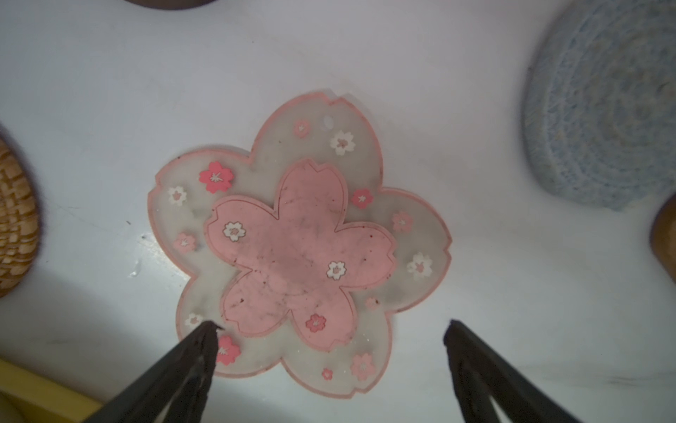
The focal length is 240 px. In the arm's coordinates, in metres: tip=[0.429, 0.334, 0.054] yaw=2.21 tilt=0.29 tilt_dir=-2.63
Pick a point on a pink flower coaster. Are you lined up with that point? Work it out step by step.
Pink flower coaster: at (299, 249)
Where the gripper would land: (324, 285)
Offset right in the picture ≈ -0.013 m
Offset up in the picture ≈ 0.021 m
Picture right, in the arm's axes = (cos(yaw), sin(yaw)) = (cos(2.21), sin(2.21)) = (-0.597, 0.803)
Picture up, in the arm's axes = (-sin(yaw), cos(yaw)) = (-0.803, -0.597)
Move = offset right × picture right + offset up × picture up = -0.013 × (-0.597, 0.803) + 0.021 × (-0.803, -0.597) = (-0.009, -0.023) m
Goal = tip + move = (0.429, 0.334) + (-0.009, -0.023) = (0.420, 0.311) m
Distance to move = √((-0.009)² + (-0.023)²) = 0.025 m
Lined up (within 0.02 m)? 0.025 ≥ 0.02, so no
